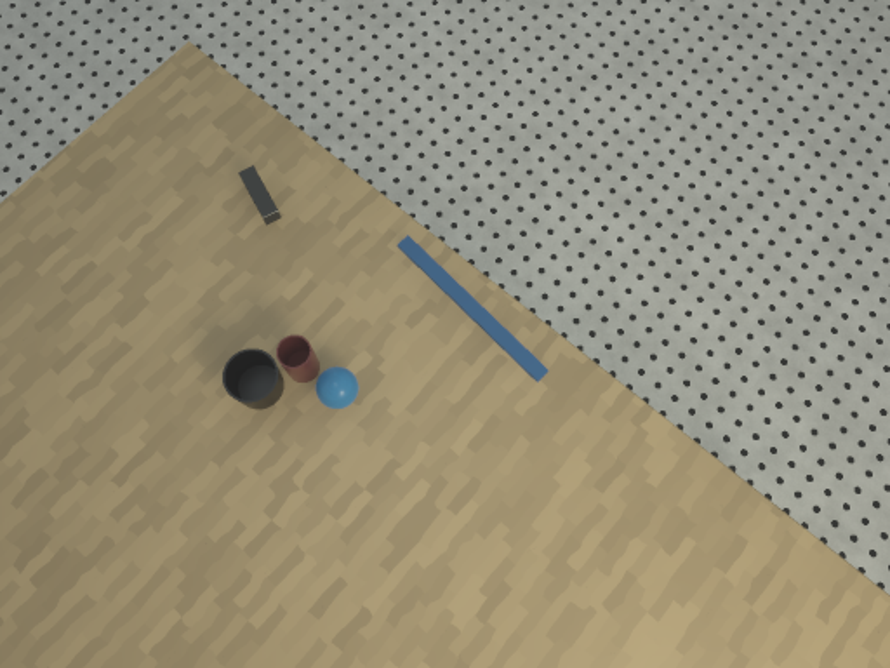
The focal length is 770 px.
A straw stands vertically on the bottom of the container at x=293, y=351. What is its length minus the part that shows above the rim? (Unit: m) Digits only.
0.05

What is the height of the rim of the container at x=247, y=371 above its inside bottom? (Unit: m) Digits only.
0.04

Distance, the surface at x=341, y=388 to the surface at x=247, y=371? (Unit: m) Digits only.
0.11

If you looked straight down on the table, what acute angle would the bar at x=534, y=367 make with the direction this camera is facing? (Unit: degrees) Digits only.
45

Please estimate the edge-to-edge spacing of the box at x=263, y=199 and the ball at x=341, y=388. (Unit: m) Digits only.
0.19

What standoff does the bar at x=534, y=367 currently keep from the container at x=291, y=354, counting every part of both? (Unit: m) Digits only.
0.15

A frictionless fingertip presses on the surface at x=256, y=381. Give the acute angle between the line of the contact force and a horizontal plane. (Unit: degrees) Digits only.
90

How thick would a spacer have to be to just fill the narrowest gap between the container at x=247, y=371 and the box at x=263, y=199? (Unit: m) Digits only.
0.16

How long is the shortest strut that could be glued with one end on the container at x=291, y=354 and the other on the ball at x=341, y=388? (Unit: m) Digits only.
0.01

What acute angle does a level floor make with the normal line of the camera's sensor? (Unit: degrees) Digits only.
72

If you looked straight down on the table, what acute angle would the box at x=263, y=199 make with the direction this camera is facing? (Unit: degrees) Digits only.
31

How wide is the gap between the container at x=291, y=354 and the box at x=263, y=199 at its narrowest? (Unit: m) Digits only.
0.15

